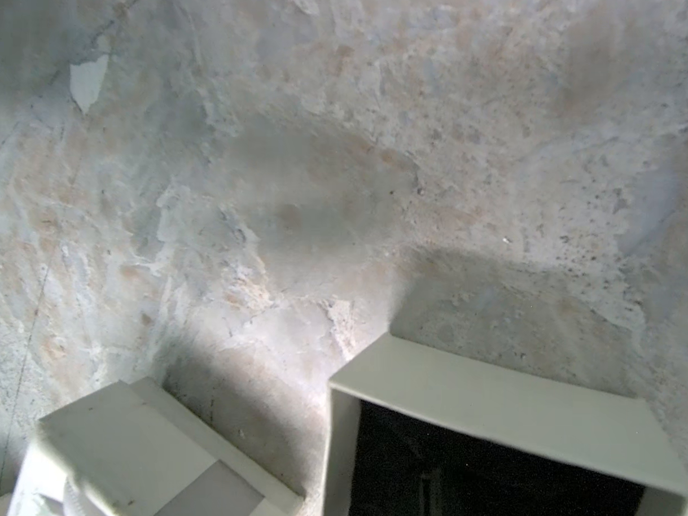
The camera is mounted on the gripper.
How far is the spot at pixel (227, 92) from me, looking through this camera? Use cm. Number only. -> 13.1
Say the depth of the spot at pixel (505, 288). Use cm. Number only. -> 9.8
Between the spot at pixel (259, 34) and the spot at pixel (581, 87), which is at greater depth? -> spot at pixel (259, 34)
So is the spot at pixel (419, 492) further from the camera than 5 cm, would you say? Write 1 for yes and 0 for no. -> 1
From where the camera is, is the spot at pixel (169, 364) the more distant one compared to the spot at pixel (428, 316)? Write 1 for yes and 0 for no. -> 1
